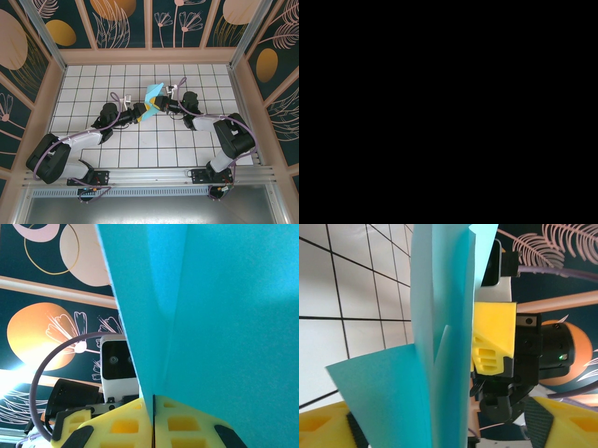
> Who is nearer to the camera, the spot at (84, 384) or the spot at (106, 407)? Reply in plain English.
Going with the spot at (106, 407).
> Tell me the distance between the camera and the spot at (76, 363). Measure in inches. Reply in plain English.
Its depth is about 28 inches.
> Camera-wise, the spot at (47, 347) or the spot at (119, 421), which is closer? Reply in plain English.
The spot at (119, 421), by the look of it.
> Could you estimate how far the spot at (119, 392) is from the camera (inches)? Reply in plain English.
The depth is 8 inches.
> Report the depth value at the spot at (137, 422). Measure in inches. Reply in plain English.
I'd say 3 inches.
